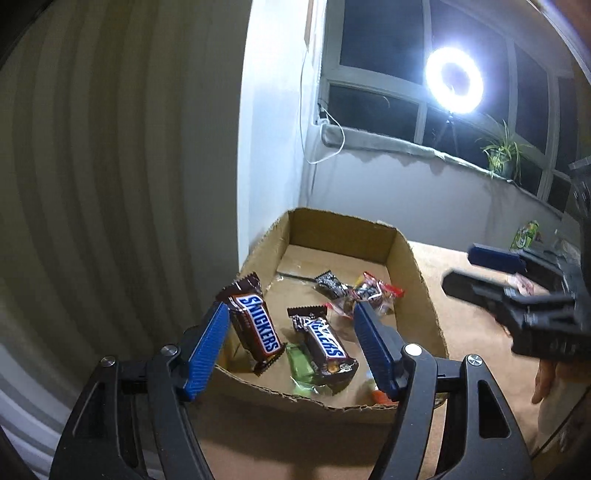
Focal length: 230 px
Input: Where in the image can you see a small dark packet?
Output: x=329, y=283
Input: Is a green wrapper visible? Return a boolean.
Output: true
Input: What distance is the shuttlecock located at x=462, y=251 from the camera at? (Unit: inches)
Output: not in view
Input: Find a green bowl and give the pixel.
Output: not in view
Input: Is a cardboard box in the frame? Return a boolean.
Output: true
